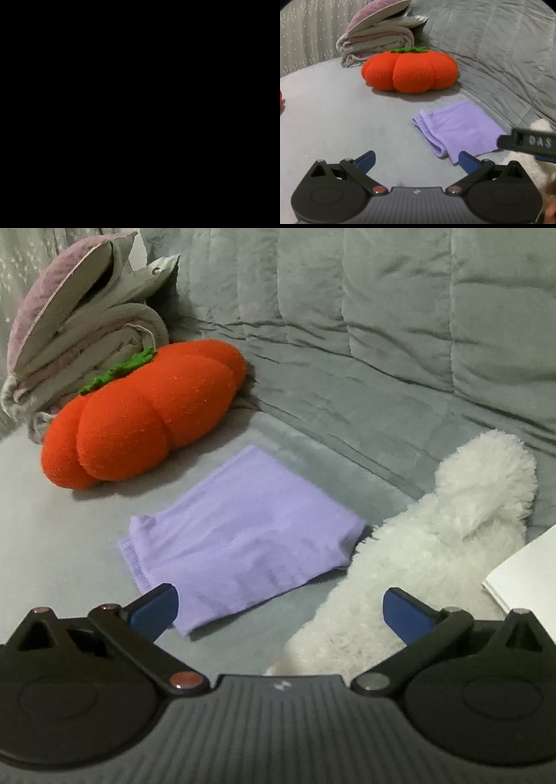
<question>ok so the spot at pixel (414, 167) and the spot at pixel (443, 67), which one is further away from the camera in this shot</question>
<answer>the spot at pixel (443, 67)</answer>
<question>How far off is the pumpkin cushion at (409, 75) from whoever took this picture in cm? No need to be exact.</question>
<answer>35 cm</answer>
<question>What is the distance between the camera and the bed at (332, 112) in cm? No need to be exact.</question>
<answer>33 cm</answer>
<question>camera distance: the spot at pixel (453, 79) less than the spot at pixel (455, 157)?</question>
<answer>no</answer>
